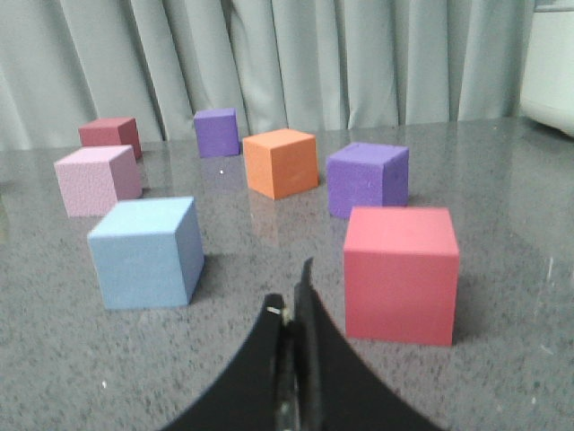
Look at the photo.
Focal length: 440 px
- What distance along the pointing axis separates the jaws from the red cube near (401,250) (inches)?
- About 5 inches.
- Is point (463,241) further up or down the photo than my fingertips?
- Point (463,241) is further up in the photo.
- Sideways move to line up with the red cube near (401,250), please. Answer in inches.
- Probably 2 inches to the right.
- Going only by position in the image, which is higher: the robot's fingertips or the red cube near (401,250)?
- In the image, the red cube near (401,250) appears higher than the robot's fingertips.
